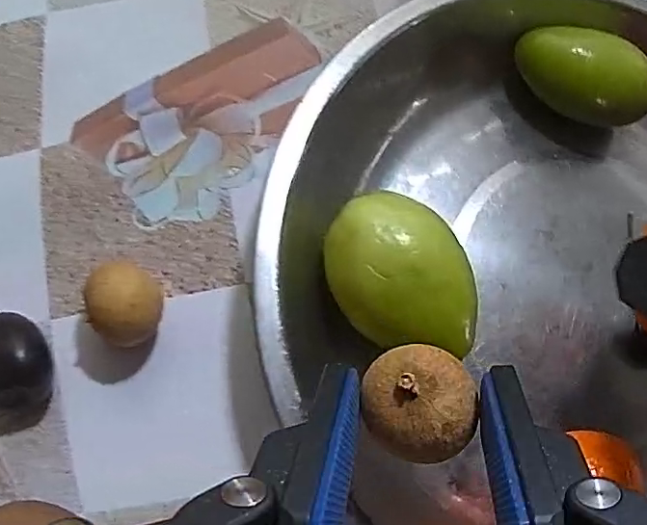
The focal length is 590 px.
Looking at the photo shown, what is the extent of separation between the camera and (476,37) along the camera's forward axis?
7.75 inches

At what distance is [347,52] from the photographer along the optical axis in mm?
175

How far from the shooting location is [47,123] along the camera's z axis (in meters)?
0.195

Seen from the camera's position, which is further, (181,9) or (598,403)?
(181,9)

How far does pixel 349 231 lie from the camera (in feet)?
0.521

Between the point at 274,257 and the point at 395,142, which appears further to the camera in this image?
the point at 395,142

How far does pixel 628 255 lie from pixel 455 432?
0.064 m

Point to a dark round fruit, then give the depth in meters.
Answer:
(10, 361), 0.151 meters

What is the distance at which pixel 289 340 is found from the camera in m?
0.151

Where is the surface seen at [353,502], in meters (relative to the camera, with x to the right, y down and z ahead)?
(0.006, 0.059, 0.137)

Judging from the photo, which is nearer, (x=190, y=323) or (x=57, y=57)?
(x=190, y=323)

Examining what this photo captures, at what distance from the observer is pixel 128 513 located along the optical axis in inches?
6.37

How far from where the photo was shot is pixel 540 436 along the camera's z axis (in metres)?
0.094

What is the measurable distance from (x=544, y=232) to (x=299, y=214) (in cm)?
9.1

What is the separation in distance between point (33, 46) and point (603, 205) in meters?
0.229

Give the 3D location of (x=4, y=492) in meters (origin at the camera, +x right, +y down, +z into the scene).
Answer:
(-0.103, 0.073, 0.159)

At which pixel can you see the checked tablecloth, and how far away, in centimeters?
[17,29], 20.3 centimeters

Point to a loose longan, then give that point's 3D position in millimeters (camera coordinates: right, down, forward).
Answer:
(123, 303), at (-55, 12, 157)

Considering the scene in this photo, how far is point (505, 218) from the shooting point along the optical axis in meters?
0.199

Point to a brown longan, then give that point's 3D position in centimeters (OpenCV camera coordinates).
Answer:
[419,405], at (1.9, 2.9, 11.7)

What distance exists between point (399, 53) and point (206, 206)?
0.080 meters
